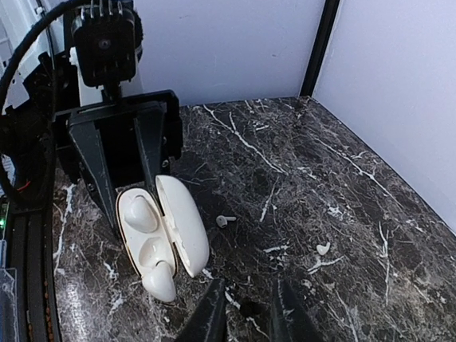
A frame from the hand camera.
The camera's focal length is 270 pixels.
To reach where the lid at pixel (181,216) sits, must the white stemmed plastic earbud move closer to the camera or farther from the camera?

closer

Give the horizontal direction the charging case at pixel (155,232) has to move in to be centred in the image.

right

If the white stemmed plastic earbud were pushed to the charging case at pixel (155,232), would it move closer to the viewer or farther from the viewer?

closer

